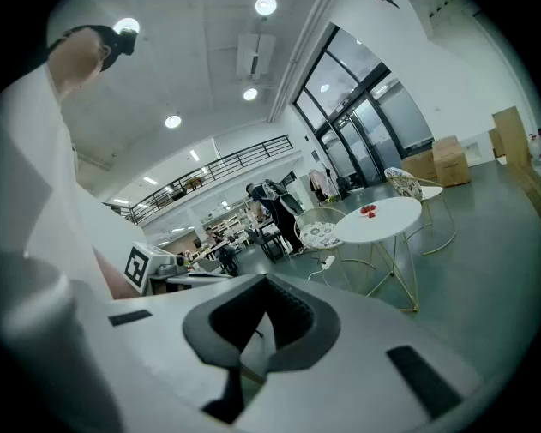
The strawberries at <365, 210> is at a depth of 2.2 ft.
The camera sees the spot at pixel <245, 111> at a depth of 13.4 ft.
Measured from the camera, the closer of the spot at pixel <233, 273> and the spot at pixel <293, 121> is the spot at pixel <233, 273>.
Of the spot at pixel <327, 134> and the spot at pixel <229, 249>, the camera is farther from the spot at pixel <327, 134>.
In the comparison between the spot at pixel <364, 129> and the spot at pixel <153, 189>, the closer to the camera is the spot at pixel <364, 129>.
